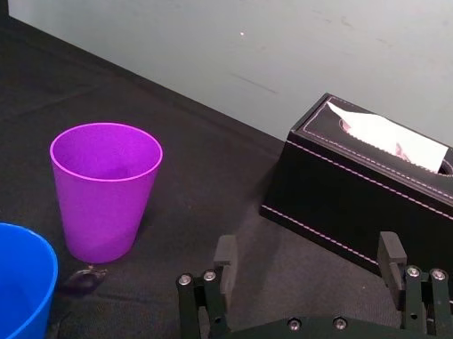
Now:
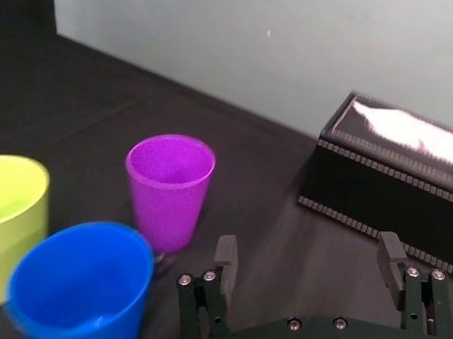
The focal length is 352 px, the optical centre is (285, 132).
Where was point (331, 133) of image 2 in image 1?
[302, 130]
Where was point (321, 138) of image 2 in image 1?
[290, 137]
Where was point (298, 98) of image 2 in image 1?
[269, 104]
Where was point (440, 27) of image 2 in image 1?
[417, 38]
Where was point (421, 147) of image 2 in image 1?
[399, 153]
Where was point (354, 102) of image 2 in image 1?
[328, 103]
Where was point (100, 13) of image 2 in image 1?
[61, 2]
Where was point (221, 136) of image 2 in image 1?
[180, 134]
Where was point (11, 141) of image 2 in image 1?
out of view
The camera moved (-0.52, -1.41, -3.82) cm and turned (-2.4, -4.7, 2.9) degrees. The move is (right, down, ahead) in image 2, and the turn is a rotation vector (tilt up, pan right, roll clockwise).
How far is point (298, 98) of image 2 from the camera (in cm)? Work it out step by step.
Same point in image 1: (269, 104)
Lens distortion: small
Without the rotation = (269, 104) rotated by (2.4, 4.7, -2.9) degrees = (296, 89)
Shift in y = 89 - 98 = -9 px, too small to triangulate
Estimated depth ≈ 78.1 cm
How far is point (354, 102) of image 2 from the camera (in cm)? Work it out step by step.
Same point in image 1: (328, 103)
Lens distortion: small
Without the rotation = (328, 103) rotated by (2.4, 4.7, -2.9) degrees = (356, 85)
Shift in y = 85 - 102 = -17 px
Pixels from centre = 85 - 132 = -47 px
Depth = (focal length · move down - pixels from centre · move ahead) / shift = (352 · (-1.41) - (-47) · (-3.82)) / (-17) = (-496.32 - 179.54) / (-17) = -675.86 / (-17) = 39.8 cm
